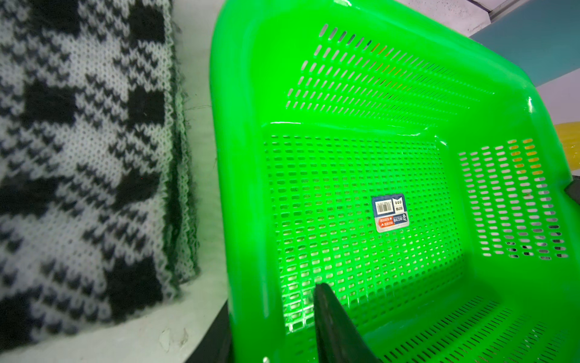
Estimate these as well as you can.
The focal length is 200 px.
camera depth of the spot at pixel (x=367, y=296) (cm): 19.9
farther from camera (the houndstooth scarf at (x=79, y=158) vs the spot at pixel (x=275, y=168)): spot at pixel (x=275, y=168)
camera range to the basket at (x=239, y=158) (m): 0.073
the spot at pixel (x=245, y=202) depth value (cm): 7.1
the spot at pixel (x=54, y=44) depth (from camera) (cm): 9.4
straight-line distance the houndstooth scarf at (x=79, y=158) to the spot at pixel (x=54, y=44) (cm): 5.2
